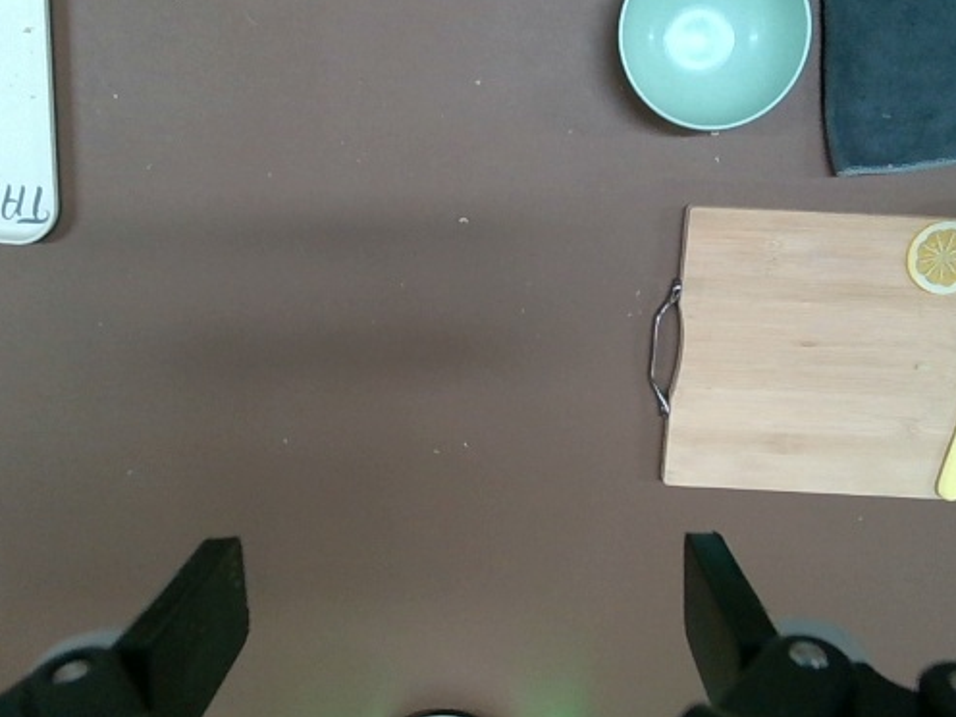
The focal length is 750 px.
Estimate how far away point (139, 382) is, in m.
0.633
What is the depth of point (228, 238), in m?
0.606
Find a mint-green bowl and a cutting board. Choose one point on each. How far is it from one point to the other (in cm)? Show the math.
Mint-green bowl: pixel (714, 26), depth ≈ 55.6 cm
Cutting board: pixel (822, 378), depth ≈ 61.0 cm
Gap across the image ≈ 29.0 cm
Depth gap = 61.0 − 55.6 = 5.4 cm
Straight-line distance = √(gap across the image² + depth gap²) = √(29.0² + 5.4²) = 29.5 cm
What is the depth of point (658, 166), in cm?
58.6
